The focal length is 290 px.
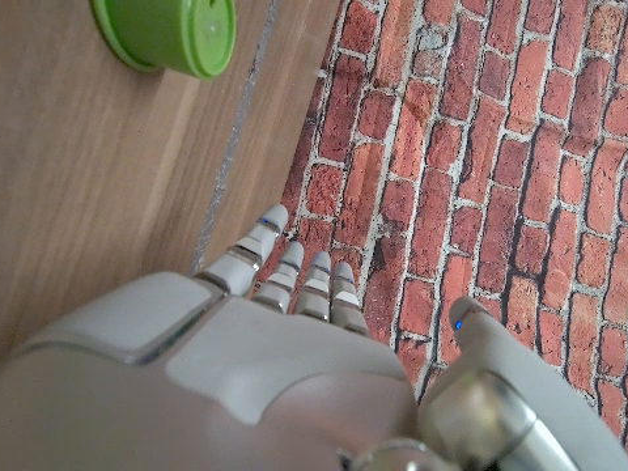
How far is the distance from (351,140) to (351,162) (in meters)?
0.038

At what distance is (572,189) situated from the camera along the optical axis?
0.522 m

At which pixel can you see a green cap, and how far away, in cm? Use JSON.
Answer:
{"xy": [170, 32], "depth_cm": 12.1}

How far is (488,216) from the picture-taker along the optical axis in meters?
0.523

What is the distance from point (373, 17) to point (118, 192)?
56.8 centimetres

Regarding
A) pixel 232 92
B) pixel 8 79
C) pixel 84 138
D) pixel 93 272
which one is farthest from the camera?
pixel 232 92

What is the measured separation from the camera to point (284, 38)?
0.323 meters

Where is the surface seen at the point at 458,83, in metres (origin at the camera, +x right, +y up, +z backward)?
(0.280, 0.271, -0.535)

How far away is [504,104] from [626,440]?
0.650m

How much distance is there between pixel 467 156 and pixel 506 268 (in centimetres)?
21.5

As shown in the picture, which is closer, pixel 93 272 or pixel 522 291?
pixel 93 272

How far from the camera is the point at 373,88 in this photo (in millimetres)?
539

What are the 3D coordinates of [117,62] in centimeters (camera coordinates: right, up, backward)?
(-8.1, 6.7, -13.8)

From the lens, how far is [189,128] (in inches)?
7.88

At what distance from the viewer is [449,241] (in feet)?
1.704

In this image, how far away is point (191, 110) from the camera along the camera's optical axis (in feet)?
0.647

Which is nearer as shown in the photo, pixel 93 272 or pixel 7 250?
pixel 7 250

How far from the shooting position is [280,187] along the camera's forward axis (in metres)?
0.496
